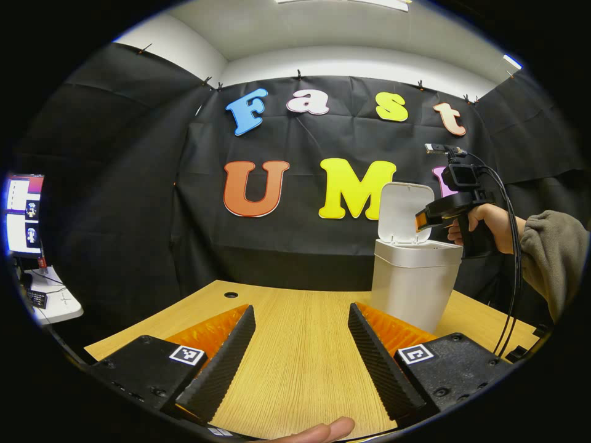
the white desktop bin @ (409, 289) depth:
32.2 cm
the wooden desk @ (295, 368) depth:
27.1 cm
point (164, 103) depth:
61.3 cm
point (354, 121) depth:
80.4 cm
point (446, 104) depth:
70.4 cm
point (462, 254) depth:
30.4 cm
